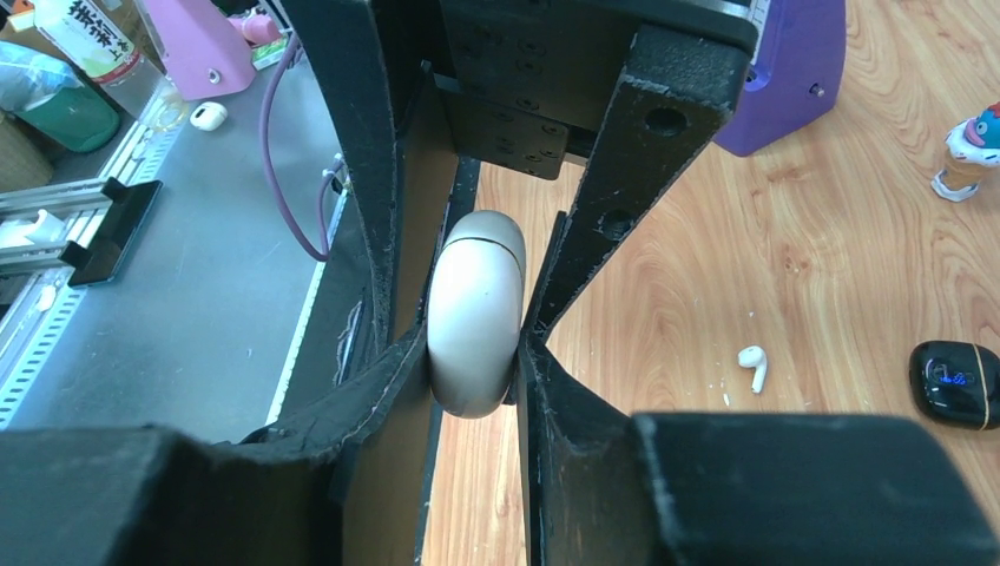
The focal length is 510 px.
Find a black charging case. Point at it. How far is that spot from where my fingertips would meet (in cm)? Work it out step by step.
Where the fingertips would meet: at (474, 341), depth ~ 14.9 cm
Black charging case: at (958, 383), depth ~ 29.8 cm
Ahead = object depth - fingertip depth = 29.8 - 14.9 = 14.9 cm
Right of the fingertips ~ 28.1 cm
Down from the fingertips ~ 4.4 cm
Distance = sqrt(ahead**2 + right**2 + down**2) = sqrt(14.9**2 + 28.1**2 + 4.4**2) = 32.1 cm
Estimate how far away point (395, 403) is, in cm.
8.9
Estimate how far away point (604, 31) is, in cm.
9.5
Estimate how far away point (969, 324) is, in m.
0.331
